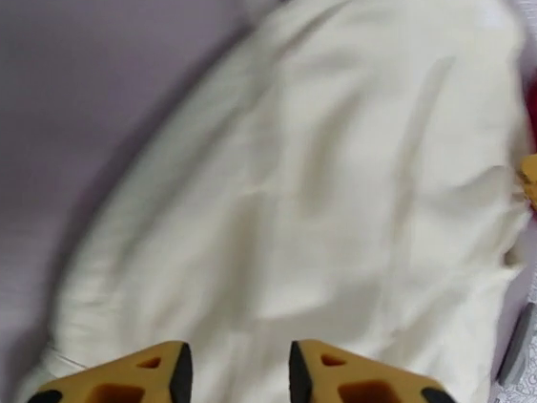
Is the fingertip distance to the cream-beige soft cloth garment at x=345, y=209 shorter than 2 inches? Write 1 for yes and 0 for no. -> 0
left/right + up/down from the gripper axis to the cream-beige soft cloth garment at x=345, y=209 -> 2.3 inches to the right and 1.0 inches down
